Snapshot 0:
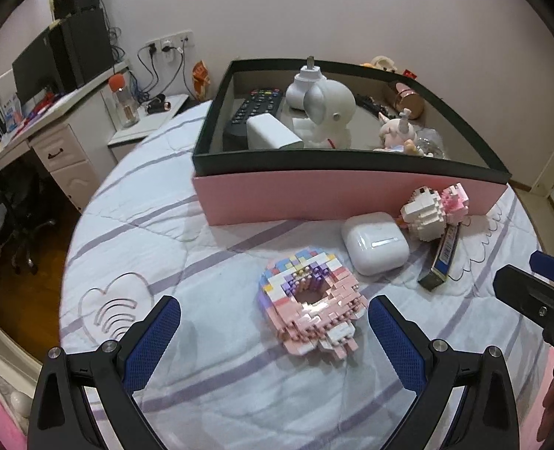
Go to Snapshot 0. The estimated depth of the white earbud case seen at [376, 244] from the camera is 132 millimetres.
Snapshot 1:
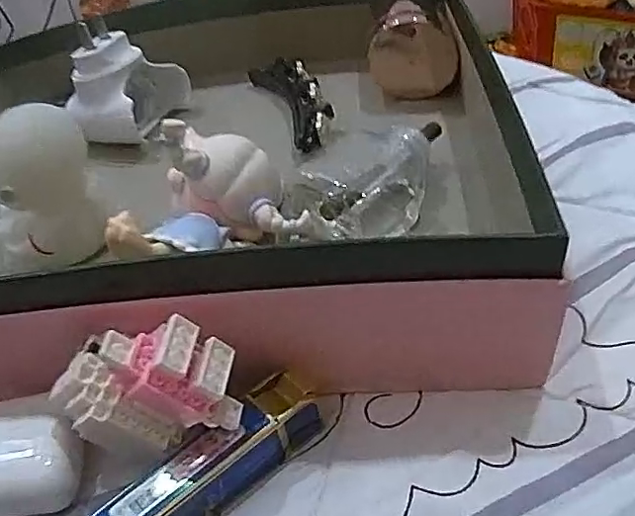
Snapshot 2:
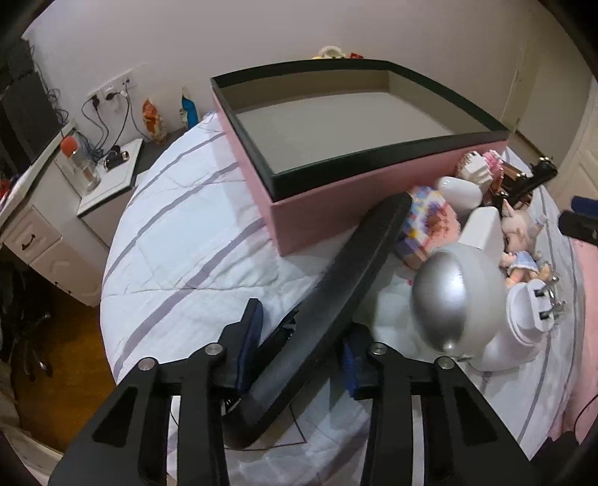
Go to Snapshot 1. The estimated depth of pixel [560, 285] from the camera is 150 millimetres.
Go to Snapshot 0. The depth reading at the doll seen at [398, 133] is 176 millimetres.
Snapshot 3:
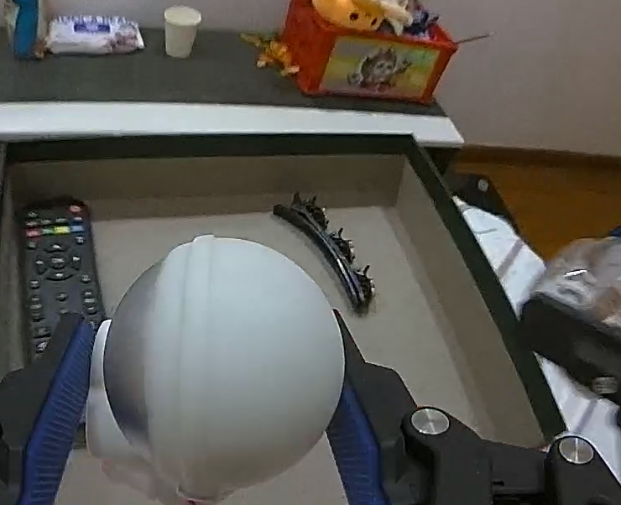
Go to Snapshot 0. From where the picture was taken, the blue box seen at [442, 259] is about 125 millimetres away.
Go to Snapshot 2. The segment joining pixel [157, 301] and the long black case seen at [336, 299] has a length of 108 millimetres.
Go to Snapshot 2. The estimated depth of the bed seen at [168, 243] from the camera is 146 millimetres.
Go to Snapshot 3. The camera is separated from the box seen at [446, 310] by 344 millimetres.
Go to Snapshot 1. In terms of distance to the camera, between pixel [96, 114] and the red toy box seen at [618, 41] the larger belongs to the red toy box seen at [618, 41].
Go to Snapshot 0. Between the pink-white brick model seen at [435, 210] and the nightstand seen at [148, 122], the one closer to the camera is the pink-white brick model.
